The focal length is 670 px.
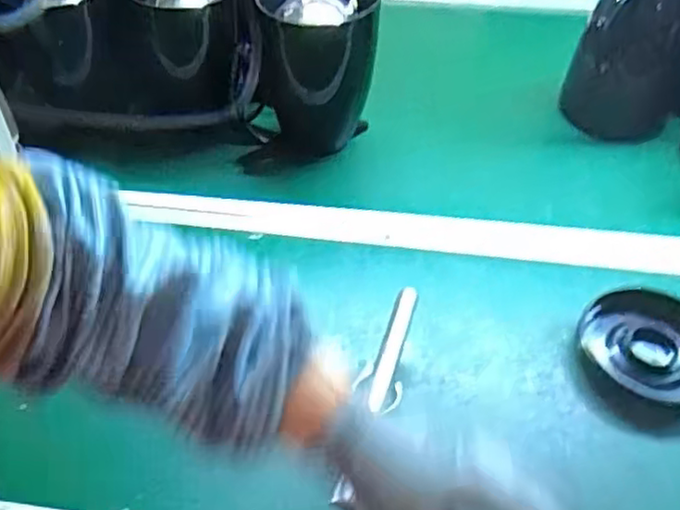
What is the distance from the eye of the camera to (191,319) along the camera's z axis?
345mm

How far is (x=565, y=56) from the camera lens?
0.921 m

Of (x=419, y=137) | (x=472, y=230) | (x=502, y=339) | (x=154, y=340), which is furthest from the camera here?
(x=419, y=137)

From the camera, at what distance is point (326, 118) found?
816 millimetres

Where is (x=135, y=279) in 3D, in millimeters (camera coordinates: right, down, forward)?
(-105, 12, 336)

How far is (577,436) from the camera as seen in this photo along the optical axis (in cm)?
58.1

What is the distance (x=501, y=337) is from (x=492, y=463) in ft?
0.409

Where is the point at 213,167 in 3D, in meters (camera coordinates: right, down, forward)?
(-0.159, -0.109, 0.826)

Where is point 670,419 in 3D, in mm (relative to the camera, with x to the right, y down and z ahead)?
(274, 139, 591)

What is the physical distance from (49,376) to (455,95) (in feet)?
2.169

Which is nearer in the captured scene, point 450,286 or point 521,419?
point 521,419

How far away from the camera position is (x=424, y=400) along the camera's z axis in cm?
59.7

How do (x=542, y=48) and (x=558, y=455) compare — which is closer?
(x=558, y=455)

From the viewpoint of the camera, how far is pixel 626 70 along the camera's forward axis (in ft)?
2.728

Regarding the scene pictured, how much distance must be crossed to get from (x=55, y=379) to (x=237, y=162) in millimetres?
507

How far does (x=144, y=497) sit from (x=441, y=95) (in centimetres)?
58.2

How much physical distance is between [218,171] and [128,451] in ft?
1.173

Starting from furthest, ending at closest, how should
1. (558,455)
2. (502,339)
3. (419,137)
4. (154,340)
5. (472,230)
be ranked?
(419,137), (472,230), (502,339), (558,455), (154,340)

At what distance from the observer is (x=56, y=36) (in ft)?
2.485

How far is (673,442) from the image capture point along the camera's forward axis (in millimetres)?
580

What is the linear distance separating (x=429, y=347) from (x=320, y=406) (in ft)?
0.911

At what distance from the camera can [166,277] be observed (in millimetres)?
345

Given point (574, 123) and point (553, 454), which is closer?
point (553, 454)
